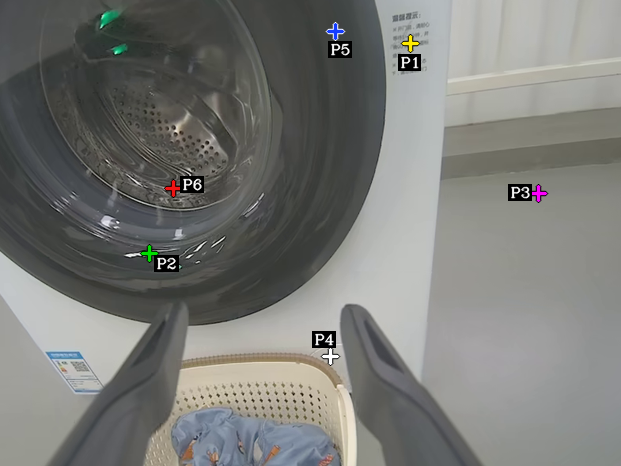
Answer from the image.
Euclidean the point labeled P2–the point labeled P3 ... 103.5cm
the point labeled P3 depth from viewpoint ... 111.4cm
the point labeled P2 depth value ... 44.0cm
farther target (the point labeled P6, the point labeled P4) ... the point labeled P4
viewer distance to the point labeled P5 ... 30.6cm
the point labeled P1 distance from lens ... 35.3cm
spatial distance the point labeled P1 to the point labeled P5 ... 8.0cm
